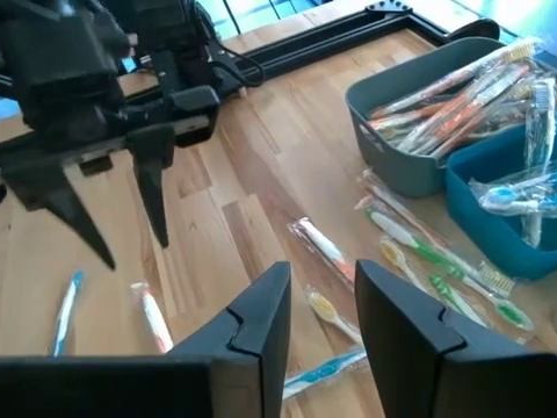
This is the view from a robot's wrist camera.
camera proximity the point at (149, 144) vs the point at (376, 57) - the point at (149, 144)
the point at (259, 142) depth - 20 in
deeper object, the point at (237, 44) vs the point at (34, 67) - the point at (237, 44)
